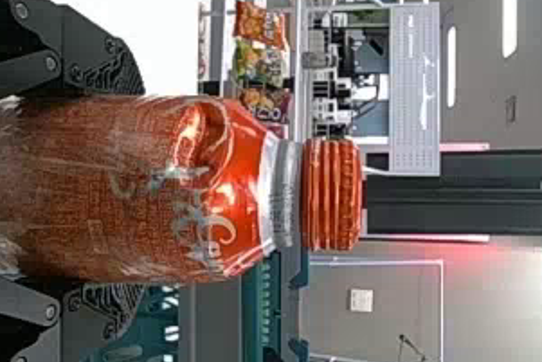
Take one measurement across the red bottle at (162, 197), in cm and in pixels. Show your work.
True size ~ 6.4 cm
Edges: (162, 99), (162, 281)
Size in pixels = 281 - 99 = 182 px
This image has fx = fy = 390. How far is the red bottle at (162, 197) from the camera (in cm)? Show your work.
Depth = focal length * true size / size in pixels = 390 * 6.4 / 182 = 13.7 cm
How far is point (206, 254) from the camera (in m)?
0.128
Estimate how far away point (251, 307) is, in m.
0.273
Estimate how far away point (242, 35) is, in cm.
154.8
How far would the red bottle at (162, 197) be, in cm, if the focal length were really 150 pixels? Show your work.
Depth = focal length * true size / size in pixels = 150 * 6.4 / 182 = 5.3 cm
